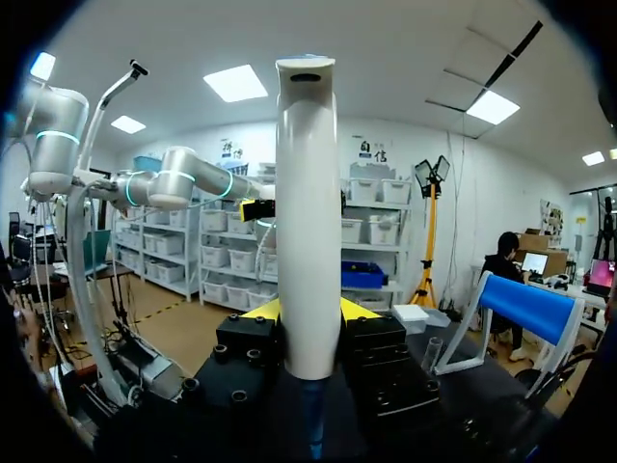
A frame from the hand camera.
Prompt: Depth-wise, how much farther is the spot at pixel x=407, y=287 than the spot at pixel x=186, y=360, in meters? Just the number.
Response: 1.21

Prompt: Need depth of the spot at pixel x=360, y=127 from the camera. Use meters. Just the number.
Response: 2.47

Prompt: Which one is closer up, the spot at pixel x=389, y=270 or the spot at pixel x=438, y=366?
Response: spot at pixel x=438, y=366

Prompt: What distance is the spot at pixel x=193, y=113 from the camera at, in meters? Just the number.
Response: 2.32

Prompt: I'd like the distance from the camera to the spot at pixel x=463, y=258. Use meters. Just the number.
Response: 2.25

Prompt: How far is the spot at pixel x=407, y=287 away from the spot at pixel x=438, y=366, in meters? Just the number.
Response: 2.22

Prompt: Judging from the image, how far is the spot at pixel x=389, y=270 from the spot at pixel x=463, y=258, in meters? Just the number.
Response: 1.14

Prompt: How far off is the spot at pixel x=360, y=127 from the spot at pixel x=193, y=113, in meters? Just the number.
Response: 2.46

